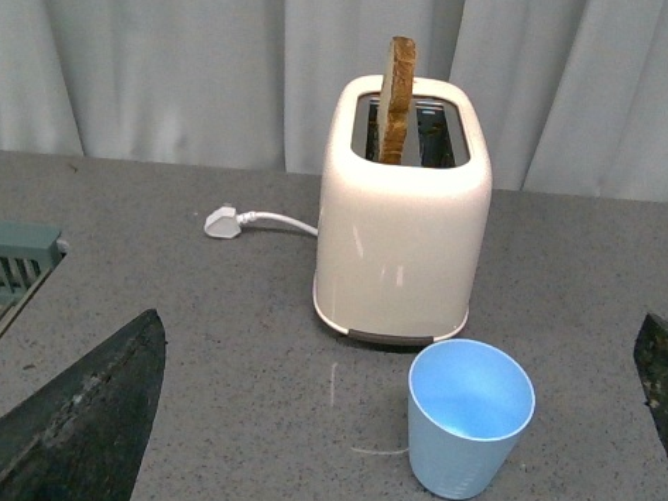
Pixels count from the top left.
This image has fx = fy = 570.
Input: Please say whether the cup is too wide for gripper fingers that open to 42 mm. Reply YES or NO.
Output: YES.
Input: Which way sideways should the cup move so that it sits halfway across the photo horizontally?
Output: left
